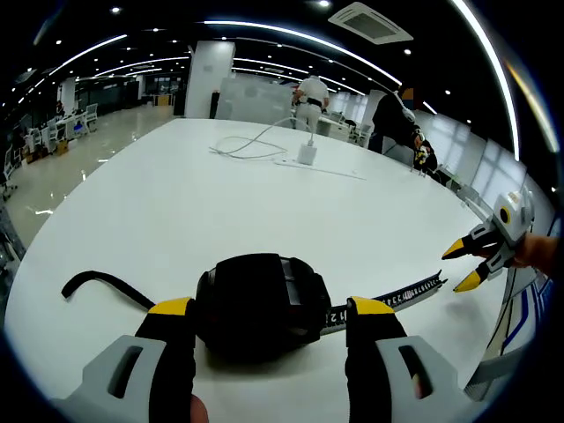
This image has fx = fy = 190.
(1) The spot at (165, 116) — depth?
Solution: 345 cm
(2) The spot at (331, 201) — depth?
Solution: 35 cm
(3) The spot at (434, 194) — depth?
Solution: 75 cm
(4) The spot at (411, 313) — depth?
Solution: 17 cm
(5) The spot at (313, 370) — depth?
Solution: 11 cm
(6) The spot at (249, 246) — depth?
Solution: 22 cm
